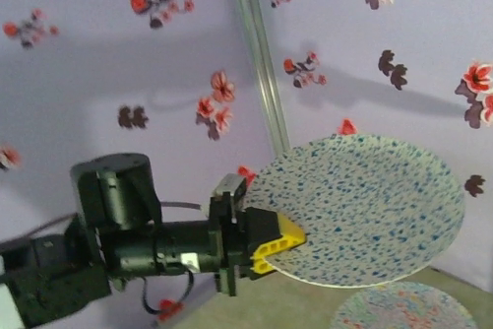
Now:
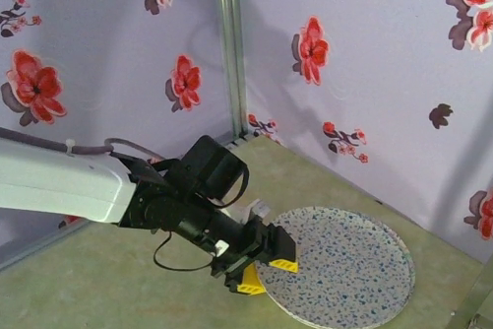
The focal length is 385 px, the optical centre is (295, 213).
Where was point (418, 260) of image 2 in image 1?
[484, 324]
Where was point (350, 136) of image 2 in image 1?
hidden
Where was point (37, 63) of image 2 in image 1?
hidden
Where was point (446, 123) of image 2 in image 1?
[481, 191]
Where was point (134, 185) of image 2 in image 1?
moved
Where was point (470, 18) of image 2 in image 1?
[480, 102]
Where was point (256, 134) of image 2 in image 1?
hidden
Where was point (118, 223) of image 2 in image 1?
moved
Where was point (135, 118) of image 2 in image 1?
hidden
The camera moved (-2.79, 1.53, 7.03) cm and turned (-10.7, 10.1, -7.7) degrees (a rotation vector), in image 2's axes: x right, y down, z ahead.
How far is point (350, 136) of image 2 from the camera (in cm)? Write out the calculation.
In image 1: hidden, so can't triangulate
Estimated depth ≈ 72.7 cm
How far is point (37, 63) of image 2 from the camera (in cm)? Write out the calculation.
In image 1: hidden, so can't triangulate
Estimated depth ≈ 58.5 cm
